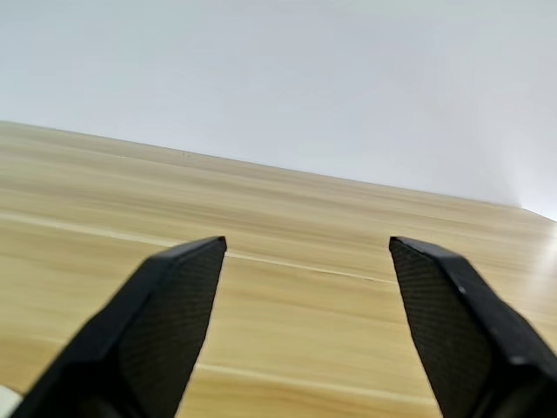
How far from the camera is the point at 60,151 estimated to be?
45.8 centimetres

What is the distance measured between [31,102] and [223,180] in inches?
15.76

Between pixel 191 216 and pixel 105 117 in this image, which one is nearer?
pixel 191 216

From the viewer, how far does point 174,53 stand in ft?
1.463

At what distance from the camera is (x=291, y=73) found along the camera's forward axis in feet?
1.491

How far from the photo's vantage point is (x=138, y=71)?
459mm

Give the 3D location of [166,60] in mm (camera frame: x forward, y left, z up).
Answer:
(450, 198, 278)

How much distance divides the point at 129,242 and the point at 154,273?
23.9cm

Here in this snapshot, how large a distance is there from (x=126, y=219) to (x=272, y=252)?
0.174 meters

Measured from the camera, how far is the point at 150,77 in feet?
1.516

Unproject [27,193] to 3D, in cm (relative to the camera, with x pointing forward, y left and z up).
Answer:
(32.1, 31.3, 3.7)

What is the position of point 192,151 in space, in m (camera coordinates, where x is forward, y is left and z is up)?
(0.532, 0.181, 0.147)

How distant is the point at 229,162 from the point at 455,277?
504 mm

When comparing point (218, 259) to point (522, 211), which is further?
point (522, 211)

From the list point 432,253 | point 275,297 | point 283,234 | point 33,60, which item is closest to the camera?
point 432,253

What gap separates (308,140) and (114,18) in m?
0.378

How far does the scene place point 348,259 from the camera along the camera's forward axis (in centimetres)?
30.0

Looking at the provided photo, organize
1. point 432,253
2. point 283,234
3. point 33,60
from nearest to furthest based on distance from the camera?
point 432,253 < point 283,234 < point 33,60

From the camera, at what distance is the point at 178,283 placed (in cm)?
6.8

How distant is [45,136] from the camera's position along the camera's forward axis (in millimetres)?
499

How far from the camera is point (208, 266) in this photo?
8.7cm

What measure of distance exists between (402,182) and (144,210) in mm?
466
